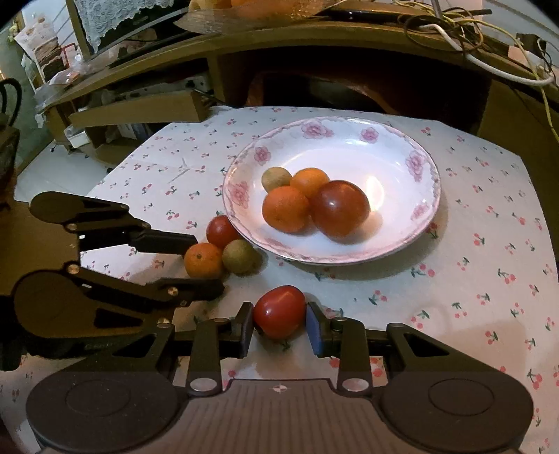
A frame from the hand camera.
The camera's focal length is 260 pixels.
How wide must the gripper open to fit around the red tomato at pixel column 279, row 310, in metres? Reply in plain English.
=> A gripper closing on the red tomato at pixel column 279, row 310 needs an opening of about 0.030 metres.
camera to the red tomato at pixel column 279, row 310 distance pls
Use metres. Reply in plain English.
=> The red tomato at pixel column 279, row 310 appears at a camera distance of 0.131 metres.
